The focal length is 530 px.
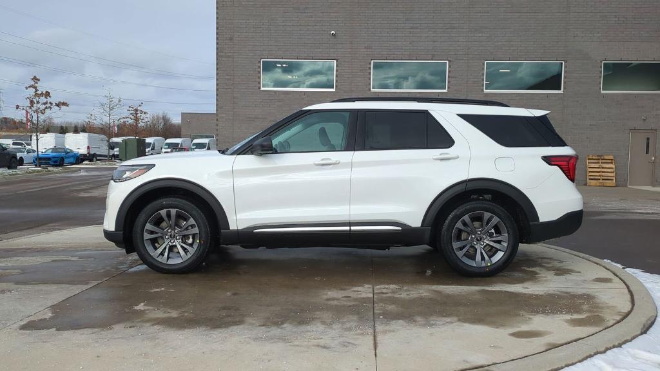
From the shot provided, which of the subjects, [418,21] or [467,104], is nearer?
[467,104]

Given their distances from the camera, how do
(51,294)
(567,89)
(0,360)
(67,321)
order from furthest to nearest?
(567,89) → (51,294) → (67,321) → (0,360)

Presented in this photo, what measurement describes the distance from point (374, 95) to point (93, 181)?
12.1 m

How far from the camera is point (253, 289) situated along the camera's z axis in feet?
17.0

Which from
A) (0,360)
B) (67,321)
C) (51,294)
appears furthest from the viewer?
(51,294)

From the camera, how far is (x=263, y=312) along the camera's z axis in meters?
4.47

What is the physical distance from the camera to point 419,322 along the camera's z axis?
418cm

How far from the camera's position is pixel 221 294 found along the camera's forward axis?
16.5 feet

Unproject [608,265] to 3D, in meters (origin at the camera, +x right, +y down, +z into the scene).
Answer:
(3.20, 0.92, 6.06)

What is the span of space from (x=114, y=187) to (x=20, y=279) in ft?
4.44

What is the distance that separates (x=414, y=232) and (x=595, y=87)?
1626cm

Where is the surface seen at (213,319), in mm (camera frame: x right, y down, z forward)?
(-951, 1087, 4285)

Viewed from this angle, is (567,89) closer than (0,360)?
No

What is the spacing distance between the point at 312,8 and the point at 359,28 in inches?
71.1

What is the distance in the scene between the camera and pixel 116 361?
3.42m

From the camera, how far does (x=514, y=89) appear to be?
18.7m

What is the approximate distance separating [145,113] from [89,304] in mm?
67046

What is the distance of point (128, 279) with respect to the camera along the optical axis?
5512mm

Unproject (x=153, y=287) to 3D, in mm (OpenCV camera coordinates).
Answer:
(-1750, 1011, 5215)

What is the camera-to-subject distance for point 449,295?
494cm

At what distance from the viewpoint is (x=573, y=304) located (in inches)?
183

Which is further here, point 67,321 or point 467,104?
point 467,104

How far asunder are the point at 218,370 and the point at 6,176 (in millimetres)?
25591
